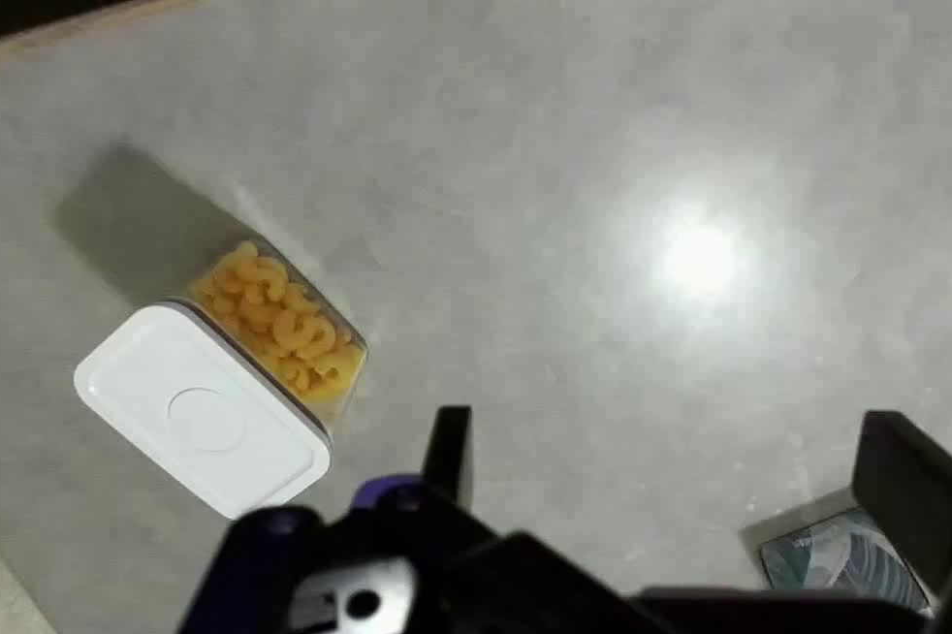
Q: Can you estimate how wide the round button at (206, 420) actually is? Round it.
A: 0.05 m.
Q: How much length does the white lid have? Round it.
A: 0.16 m.
